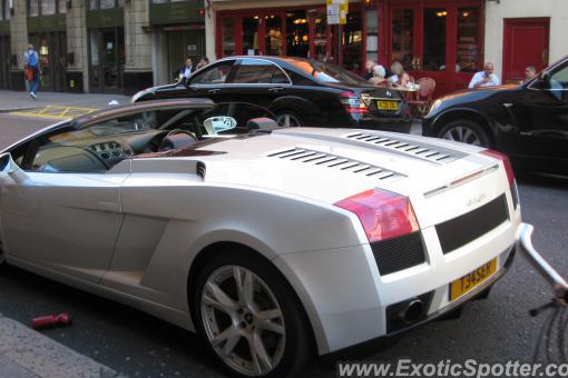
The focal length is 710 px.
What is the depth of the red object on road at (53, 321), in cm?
428.9
